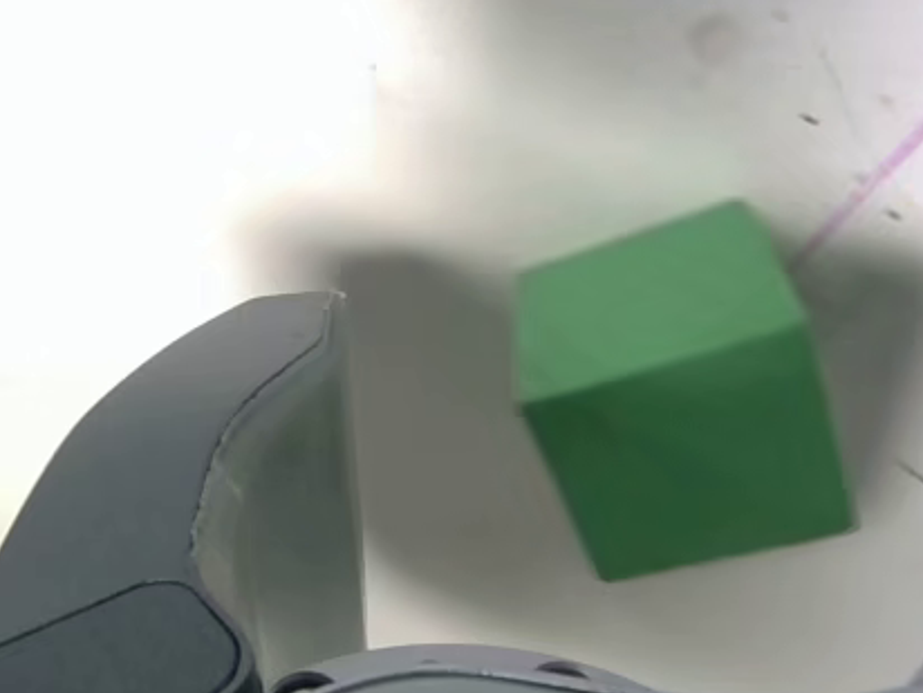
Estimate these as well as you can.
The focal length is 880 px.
Estimate the green cube's real width, not how big it looks in the image. Answer in meters. Use a full sentence. The real-world width of the green cube is close to 0.039 m.
